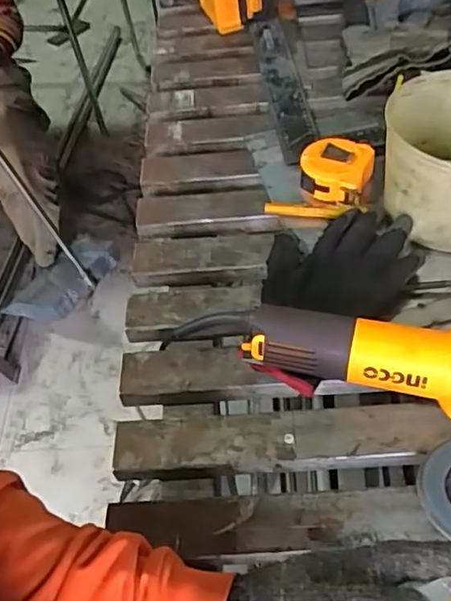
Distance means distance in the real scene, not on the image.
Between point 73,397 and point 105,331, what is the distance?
0.729 feet

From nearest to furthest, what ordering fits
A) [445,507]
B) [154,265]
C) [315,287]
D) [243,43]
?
[445,507], [315,287], [154,265], [243,43]

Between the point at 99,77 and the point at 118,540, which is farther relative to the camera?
the point at 99,77

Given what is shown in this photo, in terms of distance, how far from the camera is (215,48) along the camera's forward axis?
96.2 cm

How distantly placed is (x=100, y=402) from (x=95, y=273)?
0.35 m

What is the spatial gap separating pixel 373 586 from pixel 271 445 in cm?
19.1

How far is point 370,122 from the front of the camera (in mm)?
787

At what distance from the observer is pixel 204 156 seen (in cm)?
78.9

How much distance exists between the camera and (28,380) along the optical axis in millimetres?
1647

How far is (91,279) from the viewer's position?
61.41 inches

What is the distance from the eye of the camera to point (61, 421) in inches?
61.80

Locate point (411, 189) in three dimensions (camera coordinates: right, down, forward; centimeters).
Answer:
(18.4, -10.7, 59.2)

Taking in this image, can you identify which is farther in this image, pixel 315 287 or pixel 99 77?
pixel 99 77

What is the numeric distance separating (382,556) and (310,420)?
0.18 metres

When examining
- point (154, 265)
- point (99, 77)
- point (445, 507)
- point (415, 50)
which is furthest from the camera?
point (99, 77)

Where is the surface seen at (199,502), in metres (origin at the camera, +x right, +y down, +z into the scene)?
(-0.022, 0.168, 0.480)

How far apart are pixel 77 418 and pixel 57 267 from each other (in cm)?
45.8

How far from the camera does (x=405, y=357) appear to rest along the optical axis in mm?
492

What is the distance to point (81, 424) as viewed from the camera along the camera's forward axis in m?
1.57

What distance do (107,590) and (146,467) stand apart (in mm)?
174

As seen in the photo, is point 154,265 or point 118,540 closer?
point 118,540

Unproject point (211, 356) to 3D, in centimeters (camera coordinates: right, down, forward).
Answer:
(-1.4, 5.7, 57.5)

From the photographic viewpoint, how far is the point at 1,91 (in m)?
1.51
